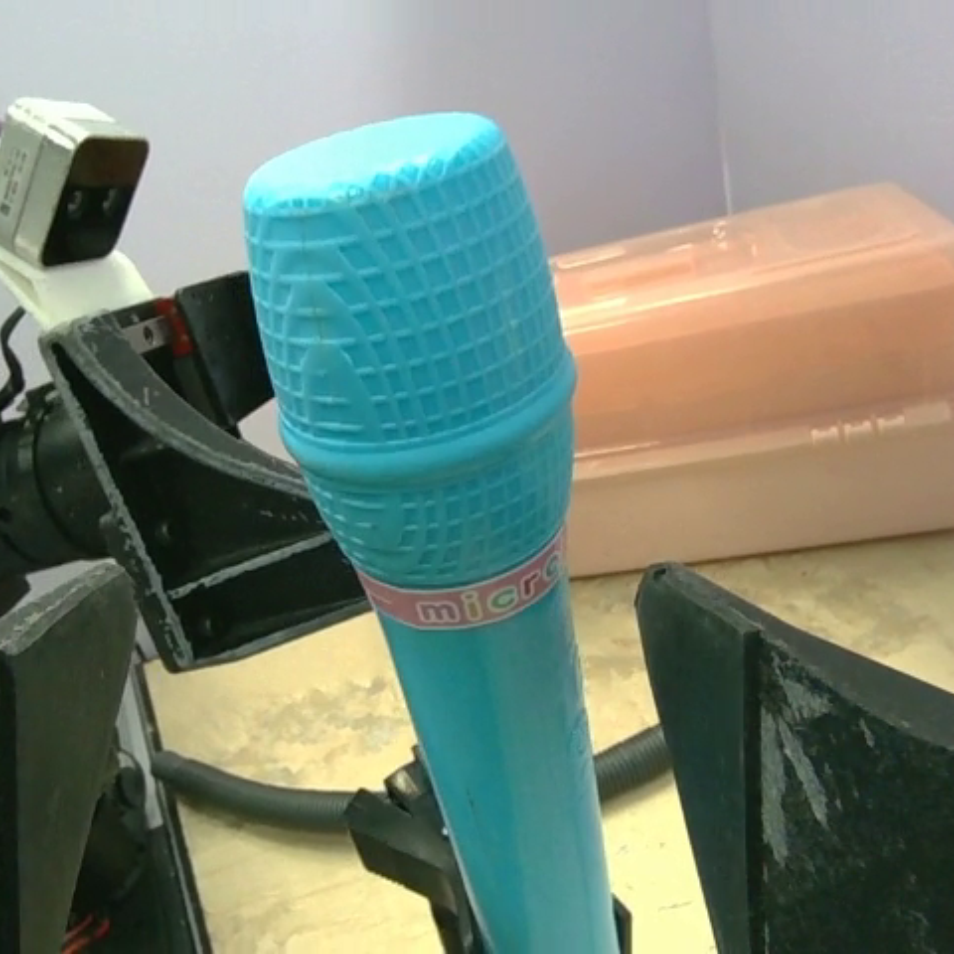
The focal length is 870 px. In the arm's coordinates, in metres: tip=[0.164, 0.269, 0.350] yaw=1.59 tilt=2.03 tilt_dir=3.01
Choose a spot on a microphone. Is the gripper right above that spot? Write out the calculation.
Microphone: at (454, 577)
Spot straight below the gripper: (470, 818)
Error right in the picture ≈ 0.013 m
Error up in the picture ≈ -0.021 m, after correcting for the viewing angle (in raw pixels, the point is above the landing spot)
Picture right, in the arm's axes = (cos(yaw), sin(yaw)) = (cos(1.59), sin(1.59)) = (-0.019, 1.000)
Picture up, in the arm's axes = (-sin(yaw), cos(yaw)) = (-1.000, -0.019)
Move = error right * picture right + error up * picture up = 0.013 * (-0.019, 1.000) + (-0.021) * (-1.000, -0.019) = (0.021, 0.013) m
New position = tip + move = (0.164, 0.269) + (0.021, 0.013) = (0.185, 0.282) m
Distance to move = sqrt(0.021^2 + 0.013^2) = 0.025 m
Lined up (within 0.02 m)? 0.025 >= 0.02, so no
